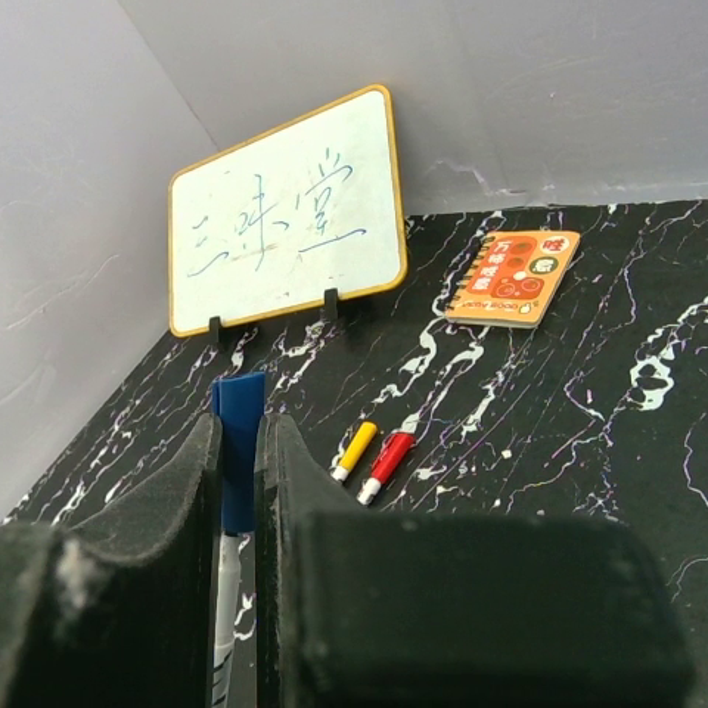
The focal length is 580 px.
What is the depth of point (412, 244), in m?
0.60
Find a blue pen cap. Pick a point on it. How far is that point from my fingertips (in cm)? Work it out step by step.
Where the fingertips would meet: pixel (246, 425), depth ≈ 14.9 cm
Blue pen cap: pixel (236, 397), depth ≈ 14.4 cm
Forward = object depth - fingertip depth = 14.4 - 14.9 = -0.5 cm
Right of the fingertips ≈ -0.2 cm
Down from the fingertips ≈ -0.7 cm
Total distance = sqrt(forward^2 + right^2 + down^2) = sqrt((-0.5)^2 + (-0.2)^2 + (-0.7)^2) = 0.9 cm
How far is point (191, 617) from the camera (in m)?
0.07
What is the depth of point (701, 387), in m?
0.34
